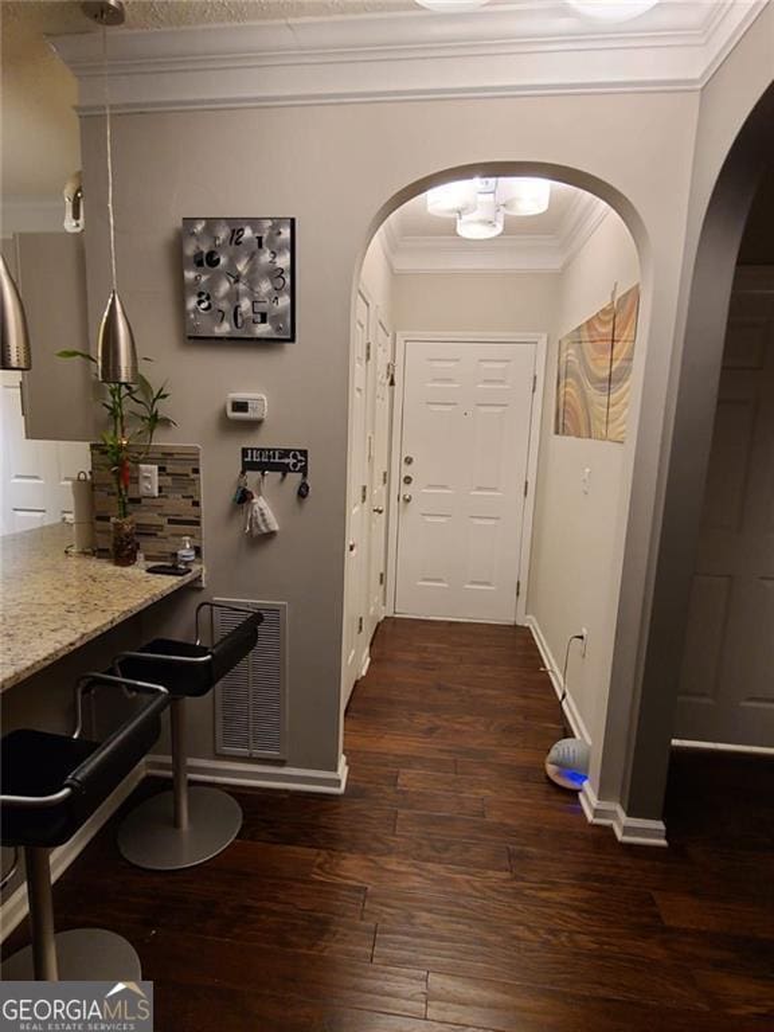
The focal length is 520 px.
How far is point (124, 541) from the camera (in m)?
1.908
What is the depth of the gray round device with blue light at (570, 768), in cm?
218.8
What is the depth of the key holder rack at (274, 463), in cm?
195.0
